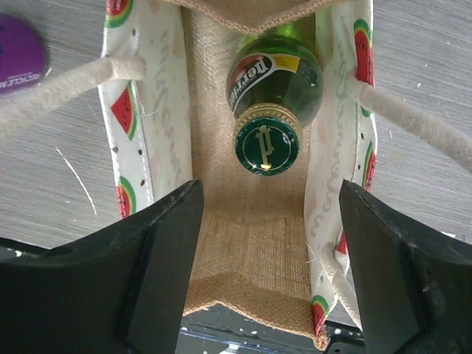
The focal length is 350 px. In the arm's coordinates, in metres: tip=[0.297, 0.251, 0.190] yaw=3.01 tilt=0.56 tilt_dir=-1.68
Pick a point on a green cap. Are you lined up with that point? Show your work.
Green cap: at (267, 134)
Where the gripper would land: (276, 108)
Error right in the image ~ -0.001 m
Error up in the image ~ 0.027 m (as if seen from straight overhead; perspective puts the point's pixel below the landing spot)
Image right, in the arm's axes = (cos(yaw), sin(yaw)) = (cos(3.01), sin(3.01)) = (-0.991, 0.131)
Image up, in the arm's axes = (-sin(yaw), cos(yaw)) = (-0.131, -0.991)
Move = error right * image right + error up * image up = -0.001 * (-0.991, 0.131) + 0.027 * (-0.131, -0.991) = (-0.003, -0.027) m
Target = tip + move = (0.297, 0.251) + (-0.003, -0.027) = (0.294, 0.224) m
Length of the move = sqrt((-0.003)**2 + (-0.027)**2) = 0.027 m
Lined up (within 0.02 m)? 0.027 >= 0.02, so no
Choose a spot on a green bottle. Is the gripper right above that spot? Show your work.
Green bottle: at (275, 82)
Where the gripper would land: (276, 108)
Error right in the image ~ 0.001 m
Error up in the image ~ 0.040 m
Image right, in the arm's axes = (cos(yaw), sin(yaw)) = (cos(3.01), sin(3.01)) = (-0.991, 0.131)
Image up, in the arm's axes = (-sin(yaw), cos(yaw)) = (-0.131, -0.991)
Move = error right * image right + error up * image up = 0.001 * (-0.991, 0.131) + 0.040 * (-0.131, -0.991) = (-0.006, -0.040) m
Target = tip + move = (0.297, 0.251) + (-0.006, -0.040) = (0.291, 0.211) m
Length of the move = sqrt((-0.006)**2 + (-0.040)**2) = 0.040 m
Lined up (within 0.02 m)? 0.040 >= 0.02, so no
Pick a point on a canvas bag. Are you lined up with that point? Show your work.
Canvas bag: at (265, 227)
Where the gripper would land: (276, 108)
Error right in the image ~ -0.009 m
Error up in the image ~ -0.098 m
Image right, in the arm's axes = (cos(yaw), sin(yaw)) = (cos(3.01), sin(3.01)) = (-0.991, 0.131)
Image up, in the arm's axes = (-sin(yaw), cos(yaw)) = (-0.131, -0.991)
Move = error right * image right + error up * image up = -0.009 * (-0.991, 0.131) + (-0.098) * (-0.131, -0.991) = (0.022, 0.096) m
Target = tip + move = (0.297, 0.251) + (0.022, 0.096) = (0.319, 0.347) m
Length of the move = sqrt(0.022**2 + 0.096**2) = 0.098 m
Lined up (within 0.02 m)? 0.098 >= 0.02, so no
